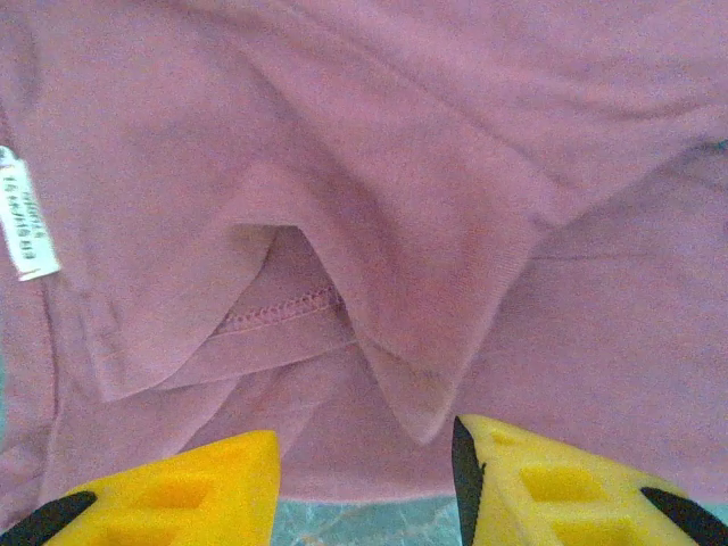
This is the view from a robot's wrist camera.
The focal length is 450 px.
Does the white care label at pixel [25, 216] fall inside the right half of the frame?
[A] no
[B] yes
A
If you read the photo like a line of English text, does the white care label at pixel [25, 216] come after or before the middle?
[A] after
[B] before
B
